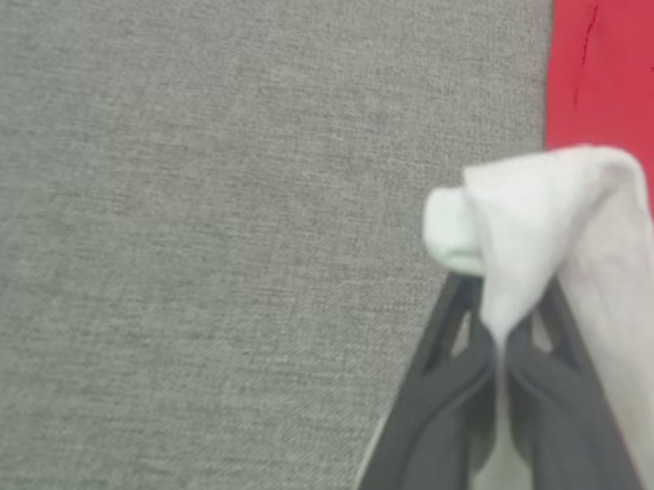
camera depth of the surface at (316,264)	17.7 centimeters
the surface at (333,127) distance from lens	20.5 centimeters
the surface at (112,304) depth (from camera)	17.3 centimeters
estimated 3D distance, the surface at (41,267) to the surface at (321,349)	6.9 centimeters
3D distance between the surface at (316,264) and the surface at (275,382)	3.2 centimeters
Euclidean distance the surface at (33,137) to the surface at (112,304)	6.1 centimeters
more remote of the surface at (33,137) and the surface at (275,382)	the surface at (33,137)
measured depth of the surface at (41,267)	18.1 centimeters
